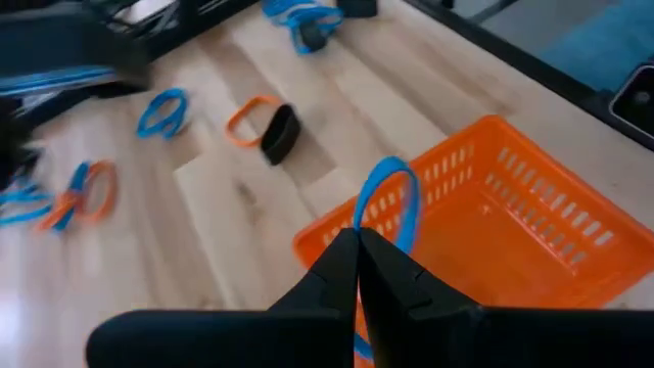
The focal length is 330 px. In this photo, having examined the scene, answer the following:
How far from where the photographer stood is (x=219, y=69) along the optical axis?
391 millimetres

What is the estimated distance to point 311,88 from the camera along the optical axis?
0.338m

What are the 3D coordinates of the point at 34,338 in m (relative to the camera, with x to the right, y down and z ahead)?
(-0.238, 0.122, 0.265)

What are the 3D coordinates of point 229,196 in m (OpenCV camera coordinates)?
(-0.088, 0.009, 0.292)

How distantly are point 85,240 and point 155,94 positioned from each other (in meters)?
0.185

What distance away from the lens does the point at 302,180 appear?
0.283 m

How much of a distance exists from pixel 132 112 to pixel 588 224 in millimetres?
440

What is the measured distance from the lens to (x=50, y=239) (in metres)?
0.315

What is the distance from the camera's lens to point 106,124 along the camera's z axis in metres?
0.387

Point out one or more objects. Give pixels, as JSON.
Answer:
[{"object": "blue rubber band", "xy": [390, 198]}]

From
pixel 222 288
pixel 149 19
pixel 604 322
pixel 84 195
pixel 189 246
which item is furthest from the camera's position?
pixel 149 19

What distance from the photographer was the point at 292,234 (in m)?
0.260

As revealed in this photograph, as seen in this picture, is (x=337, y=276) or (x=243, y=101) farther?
(x=243, y=101)

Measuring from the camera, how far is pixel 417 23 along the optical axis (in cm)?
35.2

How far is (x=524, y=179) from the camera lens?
0.204m

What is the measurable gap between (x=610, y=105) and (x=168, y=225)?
36.5 cm

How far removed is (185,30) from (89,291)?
33.1cm

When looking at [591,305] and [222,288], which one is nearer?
[591,305]
